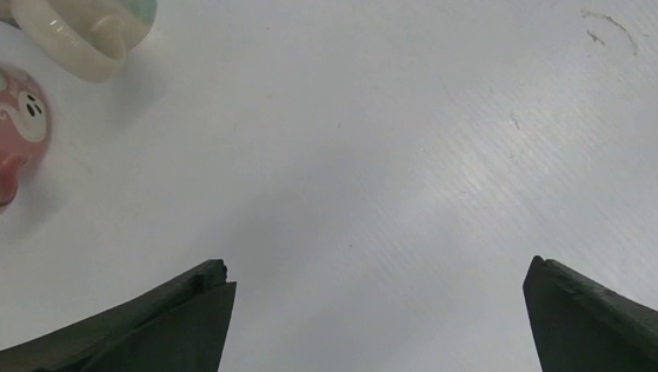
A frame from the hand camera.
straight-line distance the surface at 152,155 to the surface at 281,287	0.129 m
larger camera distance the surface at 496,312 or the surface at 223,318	the surface at 496,312
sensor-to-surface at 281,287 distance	0.358 m
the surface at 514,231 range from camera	0.334 m
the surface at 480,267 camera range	0.337 m
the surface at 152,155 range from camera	0.375 m
